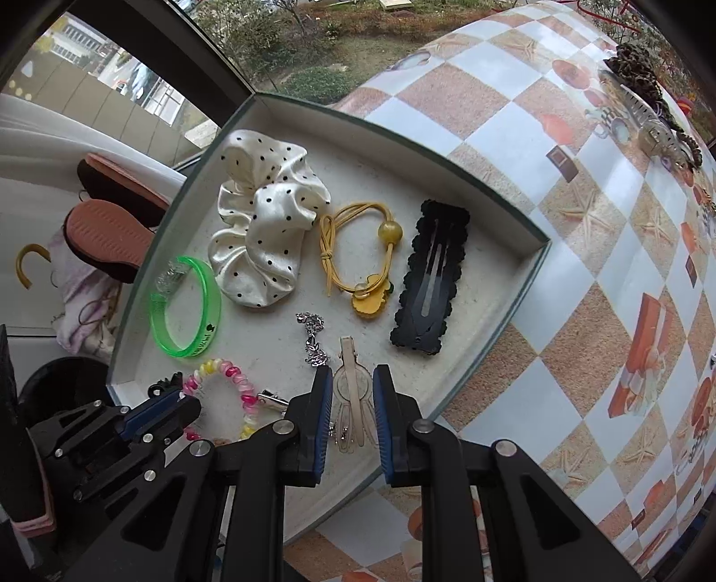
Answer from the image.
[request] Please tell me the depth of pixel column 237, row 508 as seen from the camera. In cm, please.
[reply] 4.5
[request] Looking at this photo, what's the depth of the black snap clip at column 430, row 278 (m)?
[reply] 0.140
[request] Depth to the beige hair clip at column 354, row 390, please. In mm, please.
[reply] 127
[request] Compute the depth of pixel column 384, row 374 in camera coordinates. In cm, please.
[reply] 10.8
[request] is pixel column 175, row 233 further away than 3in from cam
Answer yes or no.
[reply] yes
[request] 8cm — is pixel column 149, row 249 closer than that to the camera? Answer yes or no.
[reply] no
